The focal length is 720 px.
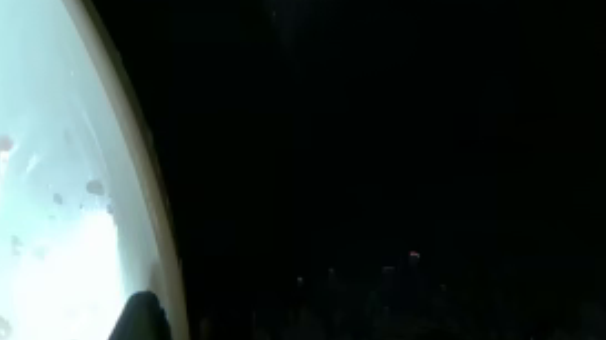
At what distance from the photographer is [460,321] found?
104mm

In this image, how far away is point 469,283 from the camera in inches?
4.03

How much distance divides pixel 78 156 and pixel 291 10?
0.121ft

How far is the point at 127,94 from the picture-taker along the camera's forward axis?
0.327 feet

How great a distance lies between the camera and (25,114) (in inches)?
3.96

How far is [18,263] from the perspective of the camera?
0.353 feet

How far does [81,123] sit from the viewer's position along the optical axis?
100 millimetres

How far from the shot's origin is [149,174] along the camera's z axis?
0.330ft

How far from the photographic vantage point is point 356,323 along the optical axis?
0.107 meters

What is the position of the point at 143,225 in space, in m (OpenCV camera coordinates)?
(-0.023, 0.008, 0.101)

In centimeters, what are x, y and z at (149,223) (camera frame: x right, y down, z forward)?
(-2.2, 0.8, 10.1)

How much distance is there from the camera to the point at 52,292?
0.108m

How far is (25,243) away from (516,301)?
2.72 inches

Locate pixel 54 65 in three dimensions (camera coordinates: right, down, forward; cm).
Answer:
(-3.5, -1.5, 9.8)
